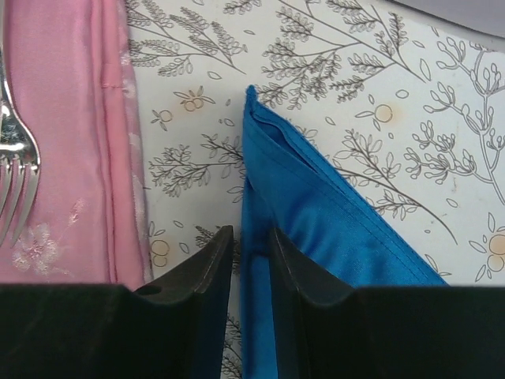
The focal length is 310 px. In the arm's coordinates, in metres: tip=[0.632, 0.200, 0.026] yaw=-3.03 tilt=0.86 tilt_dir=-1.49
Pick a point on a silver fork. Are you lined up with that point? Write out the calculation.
Silver fork: at (16, 158)
Where the gripper would land if lowered straight down: (249, 232)
Gap right in the picture ≈ -0.108 m
Gap up in the picture ≈ 0.035 m
Picture right, in the arm's axes = (cos(yaw), sin(yaw)) = (cos(-3.03), sin(-3.03)) = (-0.994, -0.111)
Picture up, in the arm's axes = (-sin(yaw), cos(yaw)) = (0.111, -0.994)
Move = gap right · picture right + gap up · picture up = -0.108 · (-0.994, -0.111) + 0.035 · (0.111, -0.994) = (0.111, -0.023) m
New position = tip + move = (0.632, 0.200) + (0.111, -0.023) = (0.743, 0.177) m
Length of the move = √(0.111² + (-0.023)²) = 0.113 m
Lined up (within 0.02 m)? 0.113 ≥ 0.02, so no
